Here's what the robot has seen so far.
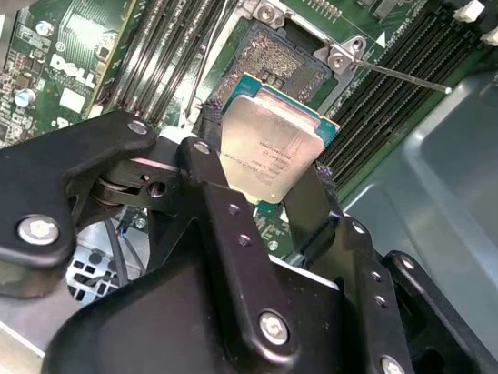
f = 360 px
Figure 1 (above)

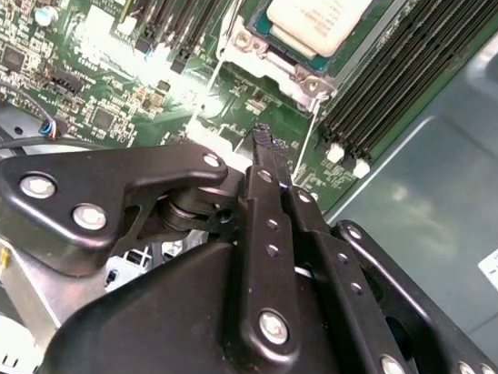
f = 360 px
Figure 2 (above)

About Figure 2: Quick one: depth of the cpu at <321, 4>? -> 18.0cm
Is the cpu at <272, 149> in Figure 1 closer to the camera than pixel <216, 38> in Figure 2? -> yes
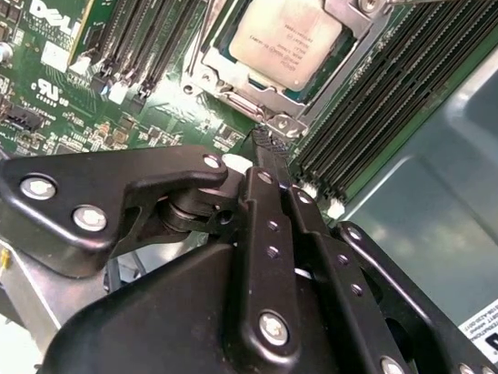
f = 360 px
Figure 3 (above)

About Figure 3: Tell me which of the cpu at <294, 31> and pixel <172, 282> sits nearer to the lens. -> pixel <172, 282>
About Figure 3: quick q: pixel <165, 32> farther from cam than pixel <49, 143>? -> no
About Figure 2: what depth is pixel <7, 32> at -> 19.1cm
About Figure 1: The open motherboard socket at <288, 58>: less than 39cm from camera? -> yes
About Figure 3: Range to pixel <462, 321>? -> 13.5cm
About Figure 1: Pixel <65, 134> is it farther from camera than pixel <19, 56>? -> no
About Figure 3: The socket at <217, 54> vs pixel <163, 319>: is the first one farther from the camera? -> yes
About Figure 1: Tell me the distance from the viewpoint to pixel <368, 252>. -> 11.1cm
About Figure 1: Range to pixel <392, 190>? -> 22.0cm
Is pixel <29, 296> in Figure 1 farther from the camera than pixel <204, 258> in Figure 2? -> no
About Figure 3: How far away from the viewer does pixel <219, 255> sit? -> 8.4cm
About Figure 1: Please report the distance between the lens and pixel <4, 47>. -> 19.0cm
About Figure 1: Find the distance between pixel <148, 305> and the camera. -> 6.2cm
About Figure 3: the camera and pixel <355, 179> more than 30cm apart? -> no
